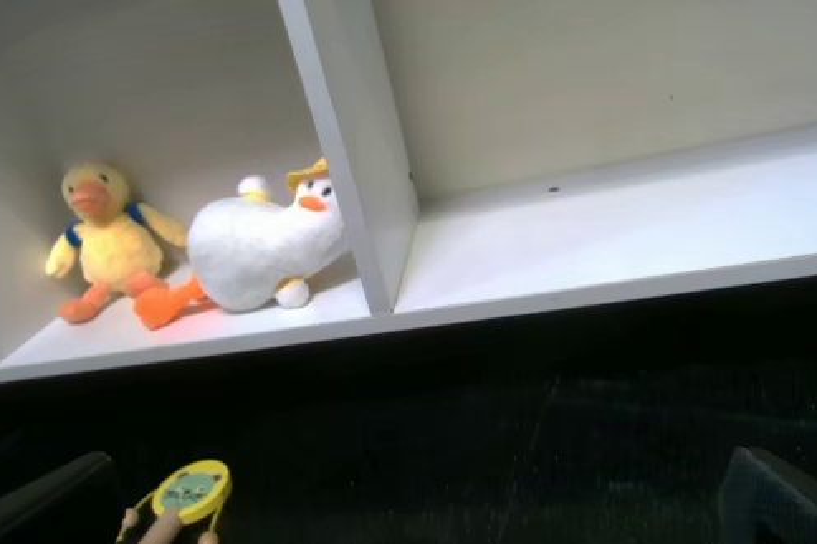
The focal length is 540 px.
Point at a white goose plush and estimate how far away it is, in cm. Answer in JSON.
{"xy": [262, 245], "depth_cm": 34.3}
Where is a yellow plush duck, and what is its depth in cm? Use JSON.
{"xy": [111, 238], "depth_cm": 45.0}
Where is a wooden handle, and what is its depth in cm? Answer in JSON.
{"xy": [167, 526], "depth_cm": 31.8}
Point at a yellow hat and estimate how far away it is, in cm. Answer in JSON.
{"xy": [291, 179], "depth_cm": 35.9}
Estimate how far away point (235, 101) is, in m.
0.44
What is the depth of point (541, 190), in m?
0.43
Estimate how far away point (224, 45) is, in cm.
42.1
